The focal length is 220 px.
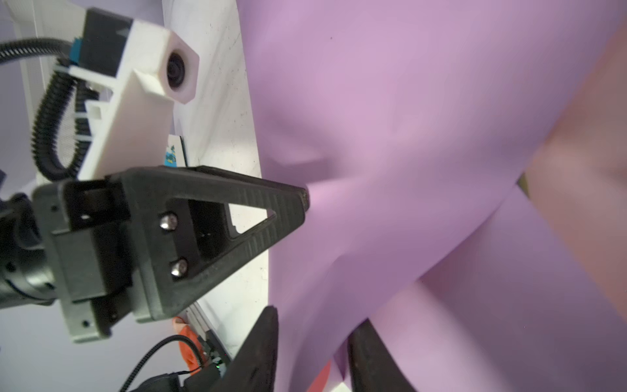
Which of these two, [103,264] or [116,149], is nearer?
[103,264]

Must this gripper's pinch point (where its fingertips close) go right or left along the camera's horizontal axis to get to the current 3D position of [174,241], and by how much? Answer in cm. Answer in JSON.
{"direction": "left", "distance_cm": 6.0}

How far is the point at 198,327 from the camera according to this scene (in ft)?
1.750

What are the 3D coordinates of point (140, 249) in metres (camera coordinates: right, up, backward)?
(-0.072, -0.024, -0.094)

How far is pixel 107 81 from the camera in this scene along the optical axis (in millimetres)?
109

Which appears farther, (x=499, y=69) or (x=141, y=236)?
(x=141, y=236)

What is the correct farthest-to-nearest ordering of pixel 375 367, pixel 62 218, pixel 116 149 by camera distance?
pixel 116 149 → pixel 62 218 → pixel 375 367

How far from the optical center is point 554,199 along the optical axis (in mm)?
73

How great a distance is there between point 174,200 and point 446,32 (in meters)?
0.125

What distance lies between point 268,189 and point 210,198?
27 millimetres

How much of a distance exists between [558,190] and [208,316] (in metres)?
0.539

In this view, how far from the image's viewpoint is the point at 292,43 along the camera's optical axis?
0.402ft

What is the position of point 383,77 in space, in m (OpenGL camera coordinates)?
(0.031, 0.044, -0.091)

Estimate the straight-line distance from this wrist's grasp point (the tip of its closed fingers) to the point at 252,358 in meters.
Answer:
0.033

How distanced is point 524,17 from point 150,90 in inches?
6.28

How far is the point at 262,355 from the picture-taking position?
0.223 ft

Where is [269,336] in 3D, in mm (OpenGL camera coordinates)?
(-14, -47, -77)

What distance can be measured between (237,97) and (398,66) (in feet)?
0.750

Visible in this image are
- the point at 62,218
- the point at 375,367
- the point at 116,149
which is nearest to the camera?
the point at 375,367

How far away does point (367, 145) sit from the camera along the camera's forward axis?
0.325 feet

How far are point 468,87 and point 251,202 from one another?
0.095 m

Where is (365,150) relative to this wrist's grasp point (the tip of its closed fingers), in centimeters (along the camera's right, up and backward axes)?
(2.7, 6.7, -0.6)

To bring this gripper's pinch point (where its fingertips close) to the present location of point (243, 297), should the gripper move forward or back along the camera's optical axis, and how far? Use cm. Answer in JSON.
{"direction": "forward", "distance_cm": 21.6}

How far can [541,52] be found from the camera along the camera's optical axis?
64 mm

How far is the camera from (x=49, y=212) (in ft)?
0.274

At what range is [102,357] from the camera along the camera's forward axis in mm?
525

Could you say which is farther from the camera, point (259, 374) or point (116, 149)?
point (116, 149)
